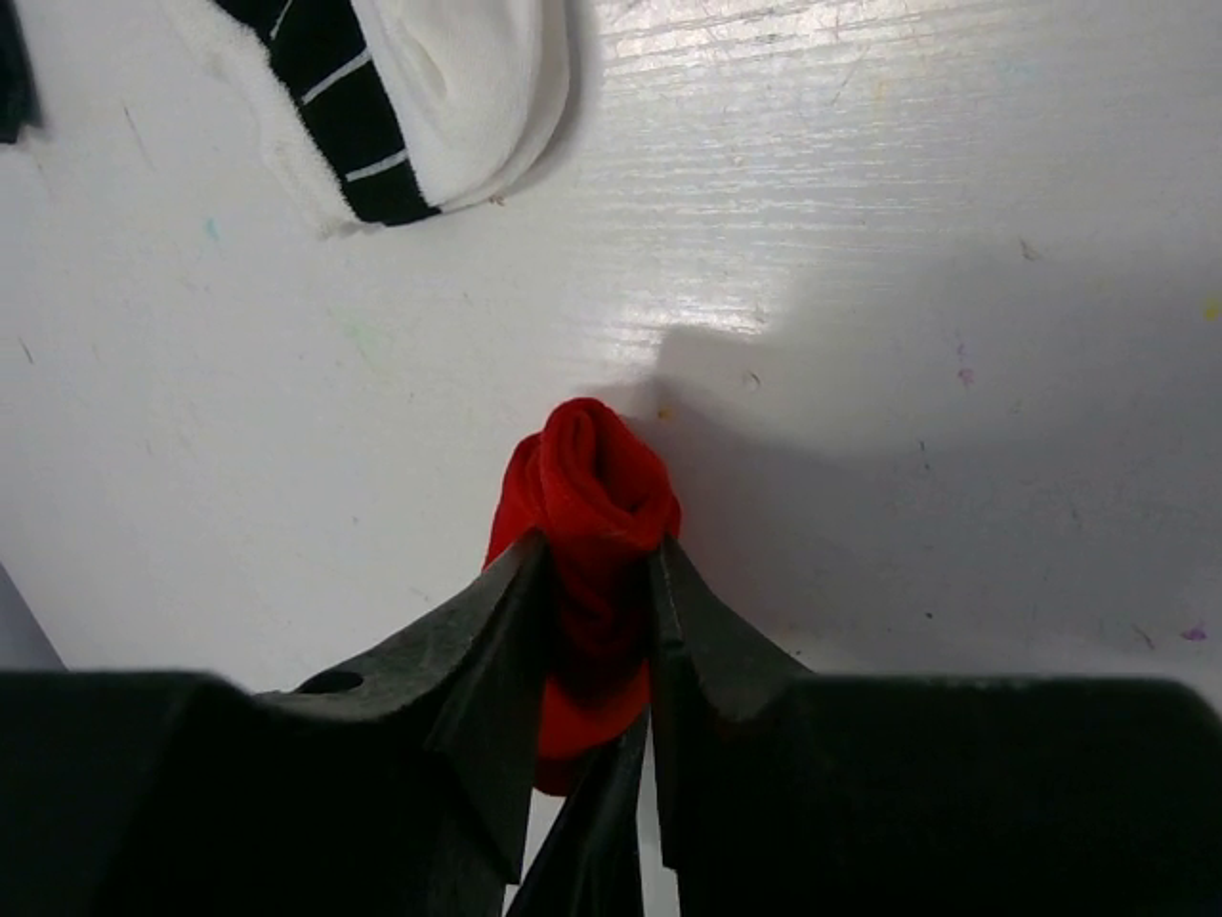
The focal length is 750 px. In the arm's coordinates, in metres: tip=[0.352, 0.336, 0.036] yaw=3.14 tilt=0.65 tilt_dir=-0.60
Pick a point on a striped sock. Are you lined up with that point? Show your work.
Striped sock: pixel (442, 79)
Spot straight below the gripper: (599, 547)
Error right in the picture ≈ -0.035 m
Error up in the picture ≈ 0.083 m
Picture right, in the arm's axes = (cos(yaw), sin(yaw)) = (cos(3.14), sin(3.14)) = (-1.000, 0.002)
Picture up, in the arm's axes = (-sin(yaw), cos(yaw)) = (-0.002, -1.000)
Move = error right · picture right + error up · picture up = -0.035 · (-1.000, 0.002) + 0.083 · (-0.002, -1.000) = (0.035, -0.083) m
New position = tip + move = (0.352, 0.336) + (0.035, -0.083) = (0.387, 0.253) m
Distance to move = √(0.035² + (-0.083)²) = 0.090 m
Lined up (within 0.02 m)? 0.090 ≥ 0.02, so no
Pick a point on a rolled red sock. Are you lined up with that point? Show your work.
Rolled red sock: pixel (600, 469)
Spot straight below the gripper: (599, 547)
Error right in the picture ≈ -0.002 m
Error up in the picture ≈ 0.016 m
Picture right, in the arm's axes = (cos(yaw), sin(yaw)) = (cos(3.14), sin(3.14)) = (-1.000, 0.002)
Picture up, in the arm's axes = (-sin(yaw), cos(yaw)) = (-0.002, -1.000)
Move = error right · picture right + error up · picture up = -0.002 · (-1.000, 0.002) + 0.016 · (-0.002, -1.000) = (0.002, -0.016) m
New position = tip + move = (0.352, 0.336) + (0.002, -0.016) = (0.354, 0.320) m
Distance to move = √(0.002² + (-0.016)²) = 0.016 m
Lined up (within 0.02 m)? 0.016 < 0.02, so yes
